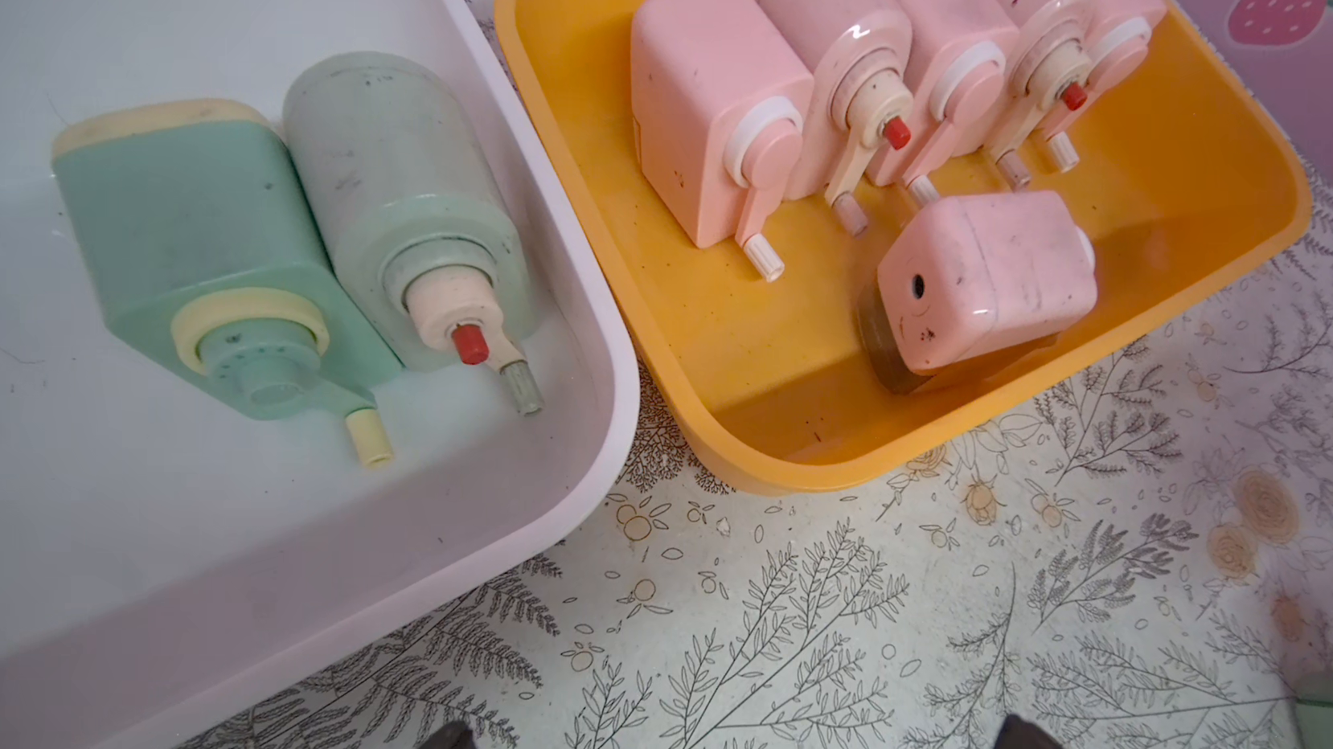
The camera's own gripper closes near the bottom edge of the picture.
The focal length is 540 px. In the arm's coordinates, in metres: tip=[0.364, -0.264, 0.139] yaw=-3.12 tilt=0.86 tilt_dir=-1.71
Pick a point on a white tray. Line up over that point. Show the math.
White tray: pixel (205, 554)
Where the gripper would land: (689, 698)
Error right in the picture ≈ -0.176 m
Error up in the picture ≈ 0.047 m
Picture right, in the arm's axes = (cos(yaw), sin(yaw)) = (cos(-3.12), sin(-3.12)) = (-1.000, -0.022)
Picture up, in the arm's axes = (-sin(yaw), cos(yaw)) = (0.022, -1.000)
Move = error right × picture right + error up × picture up = -0.176 × (-1.000, -0.022) + 0.047 × (0.022, -1.000) = (0.177, -0.043) m
New position = tip + move = (0.364, -0.264) + (0.177, -0.043) = (0.541, -0.307) m
Length of the move = √(0.177² + (-0.043)²) = 0.182 m
Lined up before moving (within 0.02 m)? 0.182 ≥ 0.02, so no
